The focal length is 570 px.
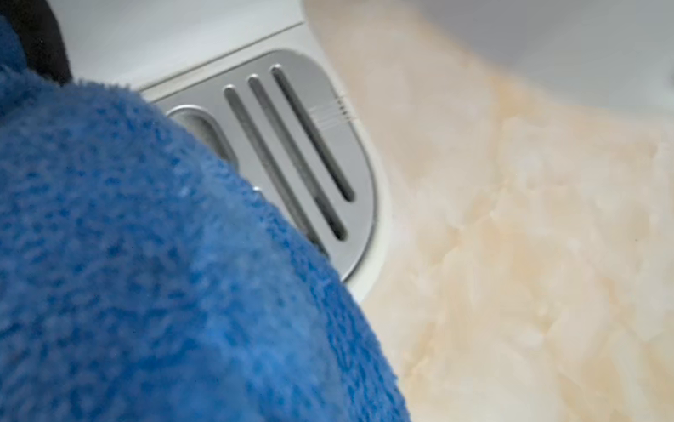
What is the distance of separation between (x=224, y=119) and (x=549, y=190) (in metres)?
0.146

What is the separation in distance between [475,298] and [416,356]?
3.3cm

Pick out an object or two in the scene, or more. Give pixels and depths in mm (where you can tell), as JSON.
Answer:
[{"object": "blue cloth", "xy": [39, 350]}, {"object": "drip tray", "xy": [286, 146], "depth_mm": 170}]

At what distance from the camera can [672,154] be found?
28.5cm

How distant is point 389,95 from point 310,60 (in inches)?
2.15

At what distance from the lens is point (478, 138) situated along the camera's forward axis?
240 millimetres

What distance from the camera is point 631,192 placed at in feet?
0.873

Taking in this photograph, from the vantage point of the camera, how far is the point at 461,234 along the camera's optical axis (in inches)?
8.76

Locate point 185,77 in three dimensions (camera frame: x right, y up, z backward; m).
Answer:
(-0.046, 0.038, -0.163)

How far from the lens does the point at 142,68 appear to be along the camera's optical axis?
0.153 metres

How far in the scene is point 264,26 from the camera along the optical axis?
0.175 meters

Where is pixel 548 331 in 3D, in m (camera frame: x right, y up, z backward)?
(0.076, -0.039, -0.226)

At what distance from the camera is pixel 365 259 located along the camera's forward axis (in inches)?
6.80

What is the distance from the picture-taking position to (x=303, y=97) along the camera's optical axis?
0.578 ft
